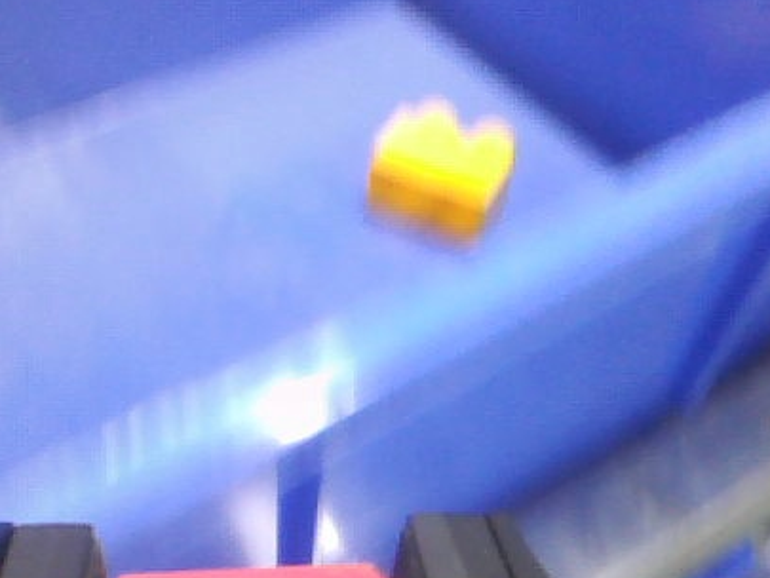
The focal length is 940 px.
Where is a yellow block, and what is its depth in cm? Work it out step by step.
Pixel: (438, 175)
Endpoints: (377, 142), (504, 189)
Apparent size = √((504 - 377)² + (189 - 142)²) = 135 px
True size ≈ 6.3 cm
Distance from the camera = focal length · true size / apparent size = 940 · 6.3 / 135 = 43.9 cm
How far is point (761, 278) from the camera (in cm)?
32.9
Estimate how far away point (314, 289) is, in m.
0.442
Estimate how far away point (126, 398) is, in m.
0.406
